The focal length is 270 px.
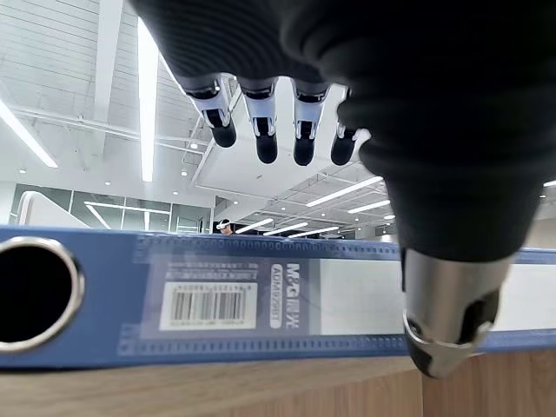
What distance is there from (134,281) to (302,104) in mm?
126

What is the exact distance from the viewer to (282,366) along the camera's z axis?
0.108m

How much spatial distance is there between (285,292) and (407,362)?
0.240 feet

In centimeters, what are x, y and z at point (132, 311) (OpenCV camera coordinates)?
(-6.5, 3.7, 11.7)

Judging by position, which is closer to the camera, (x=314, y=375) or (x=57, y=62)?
(x=314, y=375)

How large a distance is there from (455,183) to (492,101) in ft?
0.052

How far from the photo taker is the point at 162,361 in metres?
0.118

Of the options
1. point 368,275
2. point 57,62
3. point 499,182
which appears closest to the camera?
point 499,182

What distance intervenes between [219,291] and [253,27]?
8.8 centimetres

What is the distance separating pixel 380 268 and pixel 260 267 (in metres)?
0.055

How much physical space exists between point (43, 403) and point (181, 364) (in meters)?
0.049

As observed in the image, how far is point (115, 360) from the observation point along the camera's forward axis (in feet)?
0.383

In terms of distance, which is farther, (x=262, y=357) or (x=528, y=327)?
(x=528, y=327)

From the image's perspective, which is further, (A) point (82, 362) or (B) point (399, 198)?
(A) point (82, 362)

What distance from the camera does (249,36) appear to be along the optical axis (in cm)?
6.9

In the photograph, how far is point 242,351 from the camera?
0.107m

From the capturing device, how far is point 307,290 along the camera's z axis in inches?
4.56

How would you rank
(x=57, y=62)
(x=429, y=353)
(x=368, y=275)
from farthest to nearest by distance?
(x=57, y=62) → (x=368, y=275) → (x=429, y=353)

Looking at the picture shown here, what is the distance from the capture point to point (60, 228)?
11.2 cm

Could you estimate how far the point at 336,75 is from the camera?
61 mm

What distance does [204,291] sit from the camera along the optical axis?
0.108 metres

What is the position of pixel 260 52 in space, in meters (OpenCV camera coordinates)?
(-0.006, -0.046, 0.074)

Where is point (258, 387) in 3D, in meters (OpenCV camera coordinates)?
(-0.009, 0.057, 0.096)
